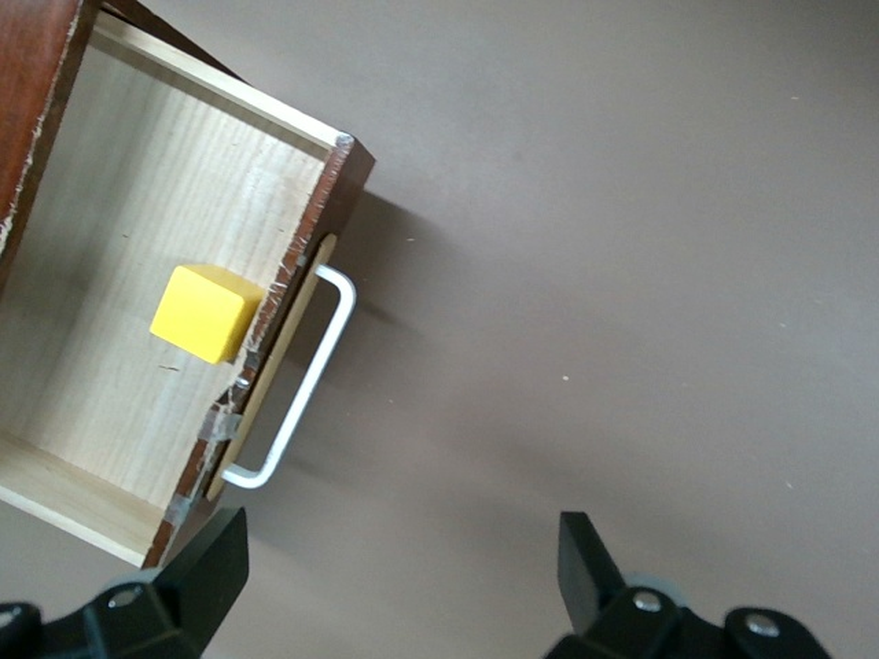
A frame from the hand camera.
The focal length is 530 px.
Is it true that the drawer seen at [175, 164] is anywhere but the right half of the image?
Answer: Yes.
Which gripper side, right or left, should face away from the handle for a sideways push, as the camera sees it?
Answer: Right.
